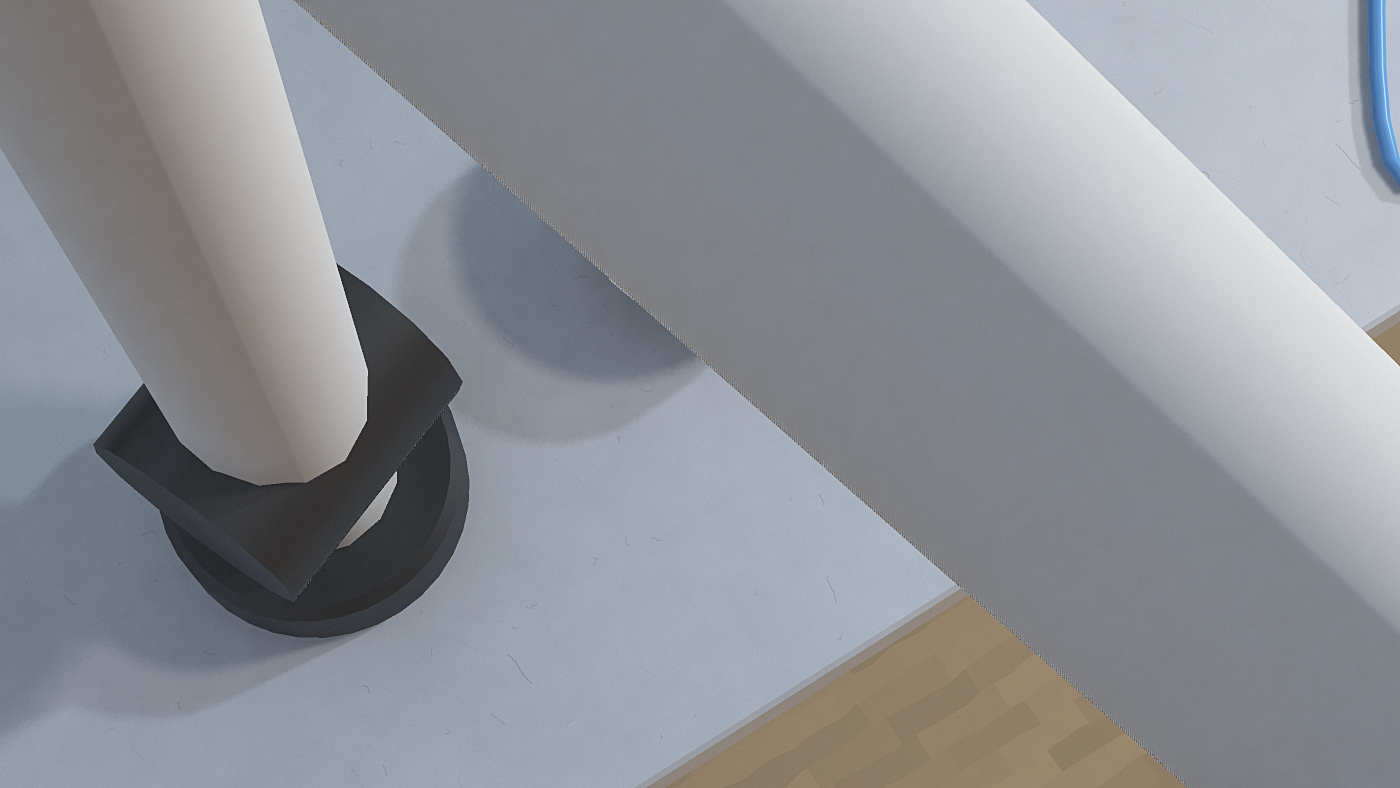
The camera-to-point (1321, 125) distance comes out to 0.970 m.
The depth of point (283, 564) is 0.799 m.
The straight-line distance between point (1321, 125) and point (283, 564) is 0.438 m.
